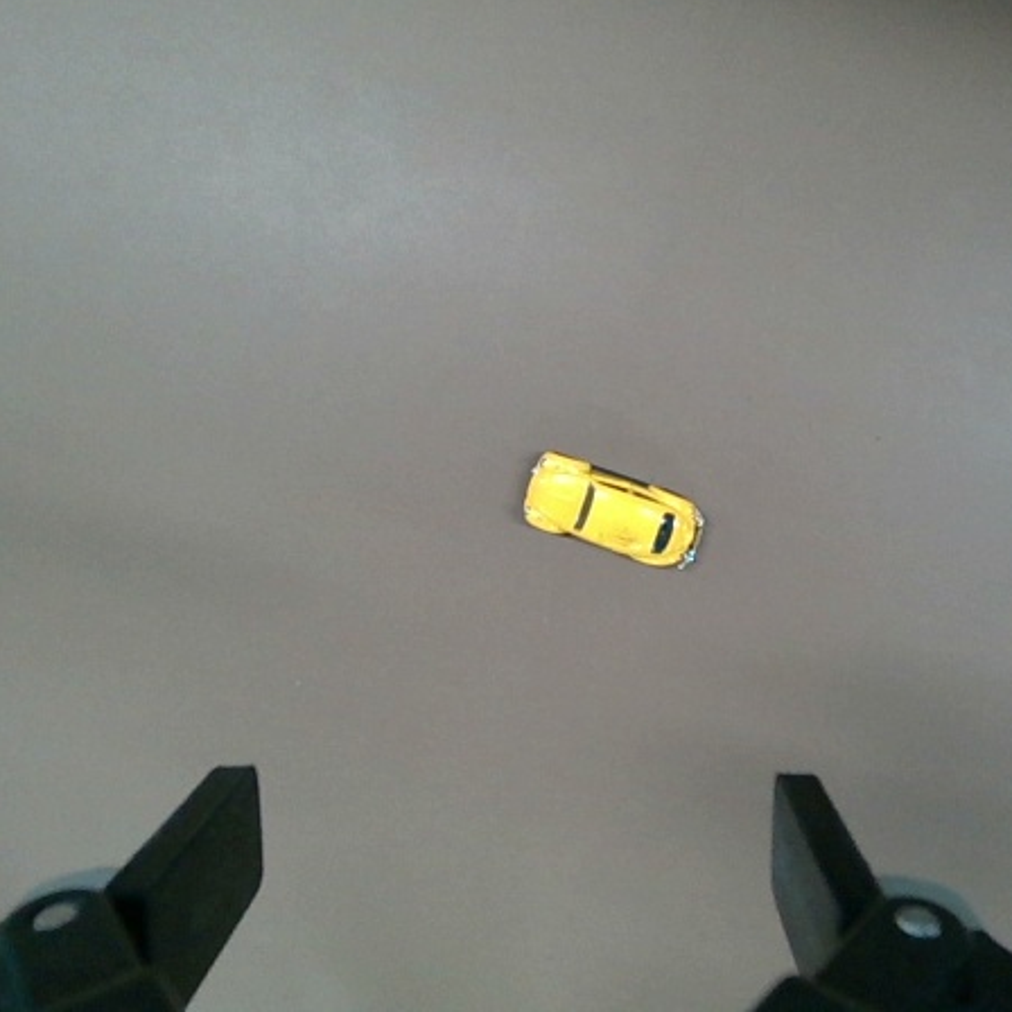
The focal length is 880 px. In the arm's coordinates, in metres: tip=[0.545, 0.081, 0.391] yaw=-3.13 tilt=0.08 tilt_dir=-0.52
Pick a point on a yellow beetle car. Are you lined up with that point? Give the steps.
Yellow beetle car: pixel (638, 520)
Spot straight below the gripper: (597, 527)
Offset right in the image ≈ 0.024 m
Offset up in the image ≈ 0.004 m
Image right, in the arm's axes = (cos(yaw), sin(yaw)) = (cos(-3.13), sin(-3.13)) = (-1.000, -0.012)
Image up, in the arm's axes = (-sin(yaw), cos(yaw)) = (0.012, -1.000)
Move = offset right × image right + offset up × image up = 0.024 × (-1.000, -0.012) + 0.004 × (0.012, -1.000) = (-0.024, -0.004) m
Goal = tip + move = (0.545, 0.081) + (-0.024, -0.004) = (0.521, 0.077) m
Length of the move = √((-0.024)² + (-0.004)²) = 0.024 m
Lined up (within 0.02 m)? 0.024 ≥ 0.02, so no
